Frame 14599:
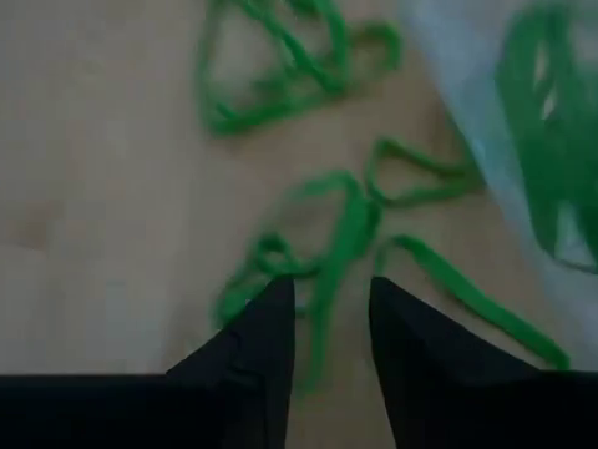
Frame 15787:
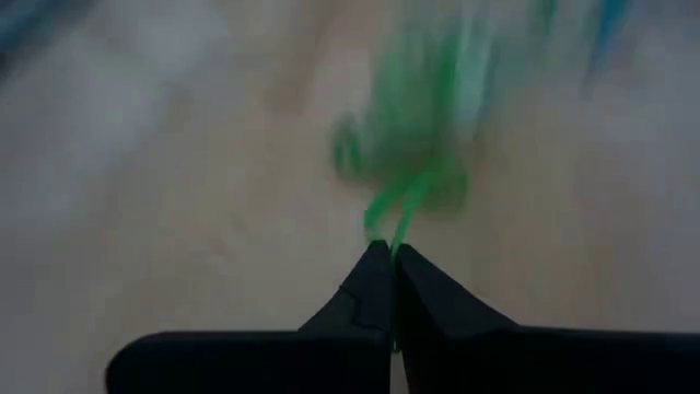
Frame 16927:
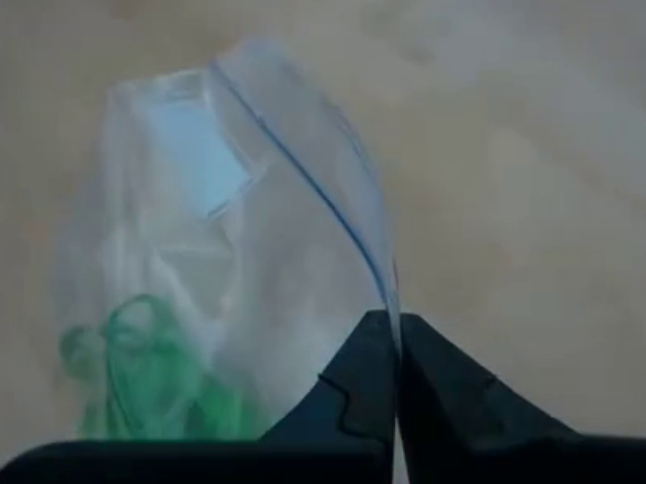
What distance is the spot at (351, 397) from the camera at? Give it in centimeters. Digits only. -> 6.8
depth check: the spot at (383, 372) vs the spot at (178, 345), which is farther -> spot at (178, 345)
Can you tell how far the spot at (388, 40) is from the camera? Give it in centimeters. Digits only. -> 25.9
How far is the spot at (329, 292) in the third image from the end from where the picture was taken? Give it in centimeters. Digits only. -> 12.9
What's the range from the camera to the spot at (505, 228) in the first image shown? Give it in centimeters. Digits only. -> 14.2
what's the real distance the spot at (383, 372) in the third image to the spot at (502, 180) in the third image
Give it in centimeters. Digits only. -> 16.2
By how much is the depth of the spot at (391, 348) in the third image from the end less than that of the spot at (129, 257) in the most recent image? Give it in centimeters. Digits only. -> 15.2
